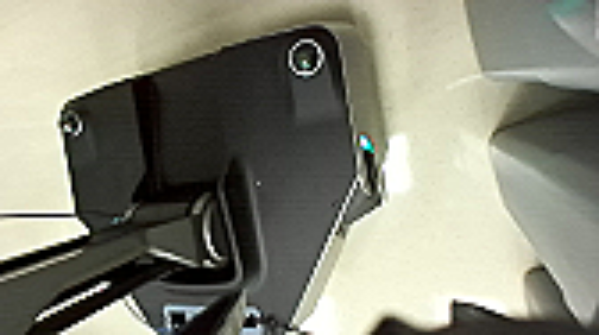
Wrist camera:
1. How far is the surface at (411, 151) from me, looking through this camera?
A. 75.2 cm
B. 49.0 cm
A
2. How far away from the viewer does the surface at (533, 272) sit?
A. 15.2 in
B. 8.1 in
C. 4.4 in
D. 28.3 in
D
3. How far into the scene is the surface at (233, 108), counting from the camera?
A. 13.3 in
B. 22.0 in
B
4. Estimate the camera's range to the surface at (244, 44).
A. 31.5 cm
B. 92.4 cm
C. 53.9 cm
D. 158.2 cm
C
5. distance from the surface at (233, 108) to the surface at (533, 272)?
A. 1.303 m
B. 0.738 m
B
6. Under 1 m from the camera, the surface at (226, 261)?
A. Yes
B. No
A
